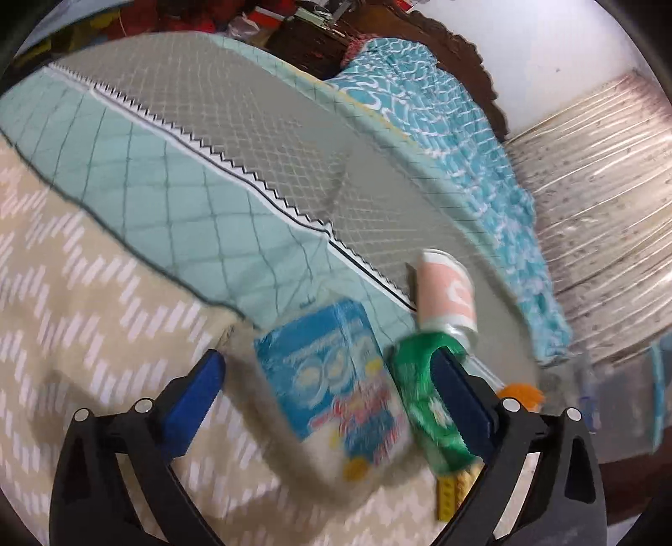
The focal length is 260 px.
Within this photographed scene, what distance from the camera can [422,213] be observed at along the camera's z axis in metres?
0.333

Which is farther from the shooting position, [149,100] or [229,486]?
[149,100]

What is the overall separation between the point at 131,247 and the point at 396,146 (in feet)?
1.229

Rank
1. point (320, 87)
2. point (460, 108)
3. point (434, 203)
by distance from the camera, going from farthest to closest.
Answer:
point (460, 108) > point (434, 203) > point (320, 87)

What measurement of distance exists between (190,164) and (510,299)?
58.1cm

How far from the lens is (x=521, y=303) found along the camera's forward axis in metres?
0.507

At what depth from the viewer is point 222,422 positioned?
102mm

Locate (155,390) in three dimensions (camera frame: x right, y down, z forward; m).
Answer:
(-0.078, 0.048, 0.088)

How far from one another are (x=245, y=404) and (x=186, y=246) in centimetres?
8.7

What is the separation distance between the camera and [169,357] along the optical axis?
0.098 m

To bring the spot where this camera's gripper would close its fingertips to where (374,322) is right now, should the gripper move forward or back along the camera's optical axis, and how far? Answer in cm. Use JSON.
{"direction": "forward", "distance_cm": 5.5}

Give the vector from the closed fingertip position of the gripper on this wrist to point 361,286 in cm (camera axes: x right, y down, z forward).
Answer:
(2.4, -3.2, 6.3)

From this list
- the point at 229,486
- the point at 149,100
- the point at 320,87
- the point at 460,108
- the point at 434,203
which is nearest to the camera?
the point at 229,486

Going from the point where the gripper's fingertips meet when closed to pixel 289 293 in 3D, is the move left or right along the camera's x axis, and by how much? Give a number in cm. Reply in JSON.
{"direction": "left", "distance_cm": 2.4}

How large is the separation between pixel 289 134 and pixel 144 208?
161 millimetres

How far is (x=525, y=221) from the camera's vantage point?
1097mm

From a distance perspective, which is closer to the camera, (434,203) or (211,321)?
(211,321)

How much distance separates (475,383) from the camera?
76 mm

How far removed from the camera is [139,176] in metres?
0.112

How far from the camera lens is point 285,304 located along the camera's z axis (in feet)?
0.479

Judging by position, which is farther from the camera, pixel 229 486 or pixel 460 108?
pixel 460 108

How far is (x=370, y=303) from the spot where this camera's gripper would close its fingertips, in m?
0.071

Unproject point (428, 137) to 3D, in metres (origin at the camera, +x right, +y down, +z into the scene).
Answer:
(0.298, -0.439, 0.653)

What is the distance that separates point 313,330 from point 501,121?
2513 mm

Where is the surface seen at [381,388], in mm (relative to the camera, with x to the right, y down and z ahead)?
(25, 51, 116)

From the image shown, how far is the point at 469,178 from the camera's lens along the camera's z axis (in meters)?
0.722

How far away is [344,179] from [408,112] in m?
0.572
